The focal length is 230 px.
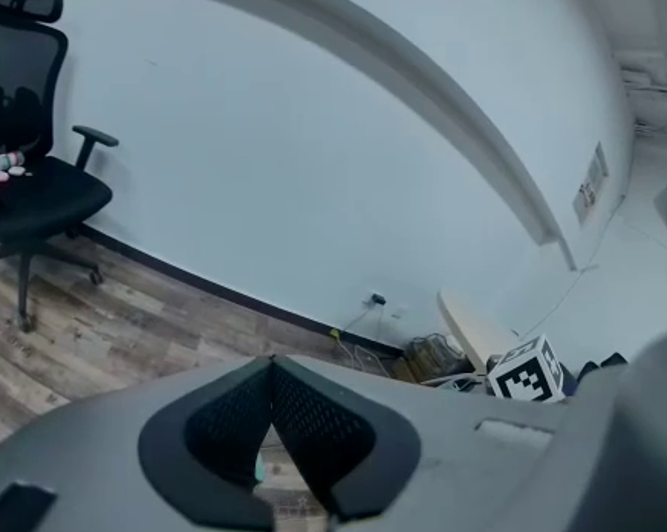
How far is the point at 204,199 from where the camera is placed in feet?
2.986

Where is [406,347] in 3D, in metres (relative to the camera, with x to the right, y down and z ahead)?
(0.575, 0.631, 1.813)

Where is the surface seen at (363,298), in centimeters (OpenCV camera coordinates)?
(18.5, 20.2, 146.1)

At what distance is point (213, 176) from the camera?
34.20 inches

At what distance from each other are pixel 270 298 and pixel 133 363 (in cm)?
78.4

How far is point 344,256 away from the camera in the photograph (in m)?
1.259

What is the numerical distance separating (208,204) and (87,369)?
0.848 m

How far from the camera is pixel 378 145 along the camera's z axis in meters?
0.986

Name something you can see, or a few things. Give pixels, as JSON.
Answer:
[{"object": "office chair", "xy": [16, 176]}]

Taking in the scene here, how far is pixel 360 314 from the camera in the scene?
5.022ft

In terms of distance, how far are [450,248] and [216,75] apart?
1524 millimetres

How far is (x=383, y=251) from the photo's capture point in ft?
4.270

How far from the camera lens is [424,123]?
3.208 feet

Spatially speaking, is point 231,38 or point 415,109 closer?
point 231,38

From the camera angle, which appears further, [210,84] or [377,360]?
[377,360]

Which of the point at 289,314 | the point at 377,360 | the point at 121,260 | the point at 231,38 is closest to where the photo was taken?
the point at 231,38

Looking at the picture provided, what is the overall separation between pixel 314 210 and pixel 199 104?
69.6 centimetres

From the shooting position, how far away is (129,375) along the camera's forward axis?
59.6cm
